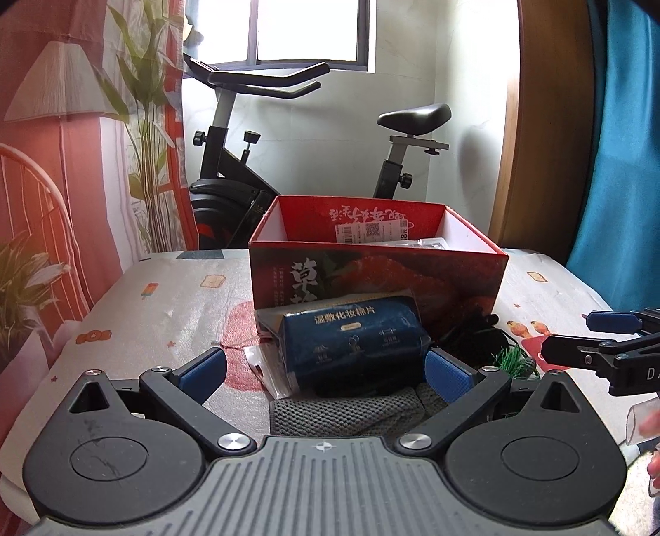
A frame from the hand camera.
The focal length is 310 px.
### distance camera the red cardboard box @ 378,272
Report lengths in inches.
It's about 13.0 inches away.

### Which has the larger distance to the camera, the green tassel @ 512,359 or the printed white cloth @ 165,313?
The printed white cloth, I'd say.

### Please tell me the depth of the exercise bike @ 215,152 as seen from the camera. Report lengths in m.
It's 0.892 meters away.

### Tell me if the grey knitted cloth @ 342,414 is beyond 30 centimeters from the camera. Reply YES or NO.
NO.

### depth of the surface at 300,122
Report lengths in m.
It's about 1.120 meters away.

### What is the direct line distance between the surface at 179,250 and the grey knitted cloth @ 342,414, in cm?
approx 68.3 centimeters

